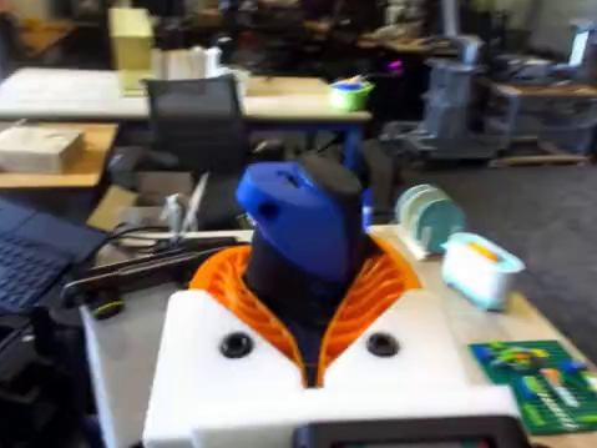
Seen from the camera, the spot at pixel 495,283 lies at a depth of 80.7cm.
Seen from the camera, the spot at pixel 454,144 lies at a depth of 367.1cm.
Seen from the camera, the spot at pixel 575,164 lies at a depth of 386.9cm.
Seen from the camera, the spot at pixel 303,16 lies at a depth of 387.3cm.
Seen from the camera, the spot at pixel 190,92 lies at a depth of 186.8cm.
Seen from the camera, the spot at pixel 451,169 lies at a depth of 354.1cm.
